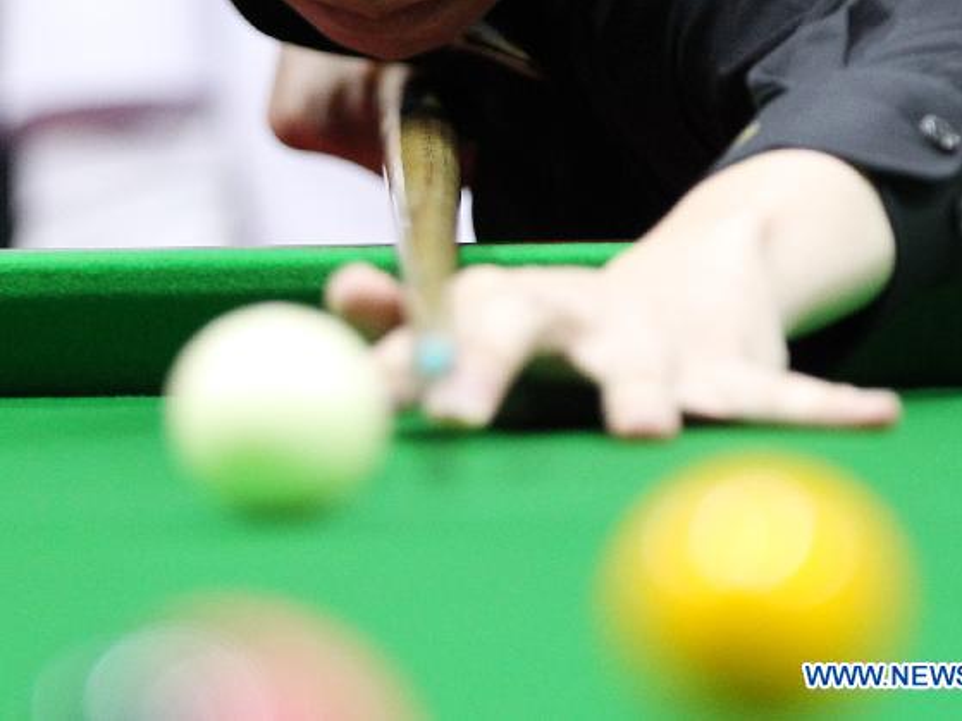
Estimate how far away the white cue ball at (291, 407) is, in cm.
237.5
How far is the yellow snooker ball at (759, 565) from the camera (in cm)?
230.0
